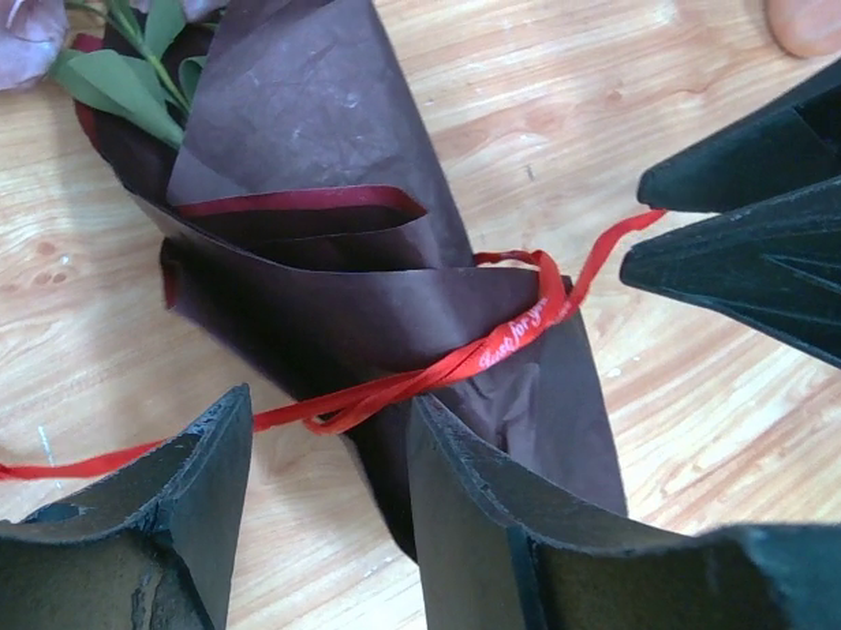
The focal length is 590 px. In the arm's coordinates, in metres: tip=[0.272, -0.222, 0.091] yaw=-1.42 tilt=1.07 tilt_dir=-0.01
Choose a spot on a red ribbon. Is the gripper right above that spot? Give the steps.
Red ribbon: at (359, 401)
Where the gripper would land: (330, 401)
Offset right in the image ~ 0.005 m
Offset up in the image ~ 0.000 m
Image right, in the arm's axes = (cos(yaw), sin(yaw)) = (cos(-1.42), sin(-1.42)) = (0.150, -0.989)
Image up, in the arm's axes = (-sin(yaw), cos(yaw)) = (0.989, 0.150)
Move = offset right * image right + offset up * image up = 0.005 * (0.150, -0.989) + 0.000 * (0.989, 0.150) = (0.001, -0.005) m
New position = tip + move = (0.272, -0.222) + (0.001, -0.005) = (0.273, -0.227) m
Distance to move = sqrt(0.001**2 + (-0.005)**2) = 0.005 m
Lined up (within 0.02 m)? 0.005 < 0.02, so yes
